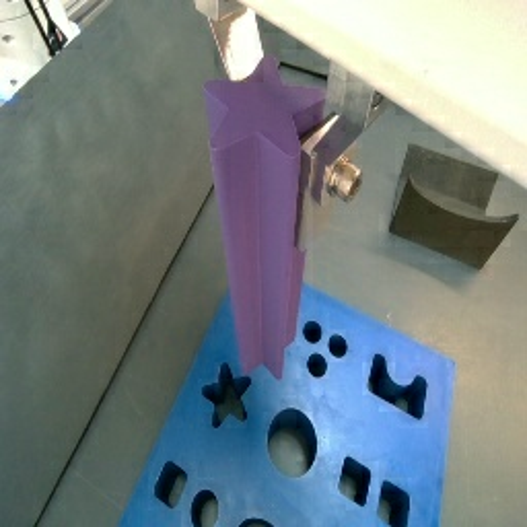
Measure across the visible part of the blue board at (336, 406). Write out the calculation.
Physical size ≈ 25.1 cm
Edges: (173, 406), (449, 406)
Apparent size = 449 - 173 = 276 px
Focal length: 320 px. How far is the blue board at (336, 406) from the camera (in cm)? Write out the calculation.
Depth = focal length × physical size / apparent size = 320 × 25.1 / 276 = 29.1 cm
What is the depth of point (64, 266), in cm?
32.8
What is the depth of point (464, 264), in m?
0.42
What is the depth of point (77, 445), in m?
0.32
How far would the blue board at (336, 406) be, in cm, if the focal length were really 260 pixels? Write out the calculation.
Depth = focal length × physical size / apparent size = 260 × 25.1 / 276 = 23.6 cm
